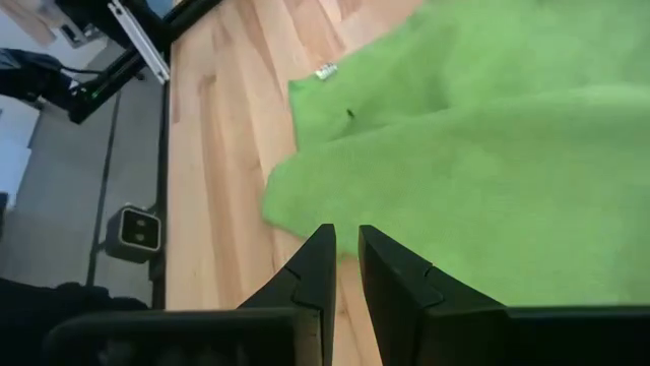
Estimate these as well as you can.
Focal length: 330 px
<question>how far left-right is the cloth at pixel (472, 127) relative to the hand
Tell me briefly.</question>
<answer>3.8in right, roughly.</answer>
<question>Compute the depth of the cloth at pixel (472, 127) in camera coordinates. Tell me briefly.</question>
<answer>I'd estimate 9.2in.</answer>
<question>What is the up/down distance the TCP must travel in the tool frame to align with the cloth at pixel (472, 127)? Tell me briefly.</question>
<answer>Offset is 0.4in up.</answer>
